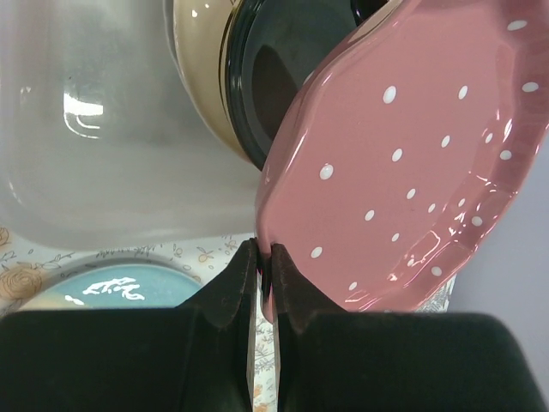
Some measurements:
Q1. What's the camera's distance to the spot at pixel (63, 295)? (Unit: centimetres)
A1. 26.9 cm.

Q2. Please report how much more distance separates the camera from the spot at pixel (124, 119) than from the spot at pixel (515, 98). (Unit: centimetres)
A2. Around 7.9 cm deeper.

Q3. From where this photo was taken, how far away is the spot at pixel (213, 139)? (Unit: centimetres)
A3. 30.2 cm, roughly.

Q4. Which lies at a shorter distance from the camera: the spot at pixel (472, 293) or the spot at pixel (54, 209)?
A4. The spot at pixel (54, 209) is closest.

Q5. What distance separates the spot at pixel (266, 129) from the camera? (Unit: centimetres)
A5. 21.4 cm or so.

